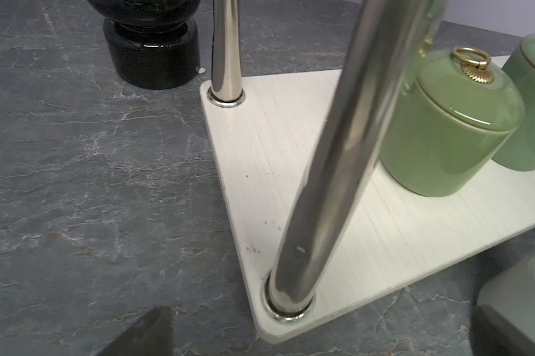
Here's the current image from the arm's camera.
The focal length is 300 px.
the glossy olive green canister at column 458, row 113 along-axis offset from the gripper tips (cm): 10.6
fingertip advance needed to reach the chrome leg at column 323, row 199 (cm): 0.8
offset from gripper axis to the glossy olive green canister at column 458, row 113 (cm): right 8.5, up 2.6
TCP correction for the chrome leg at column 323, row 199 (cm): right 0.3, up 3.9
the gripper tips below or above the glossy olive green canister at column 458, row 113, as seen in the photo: below
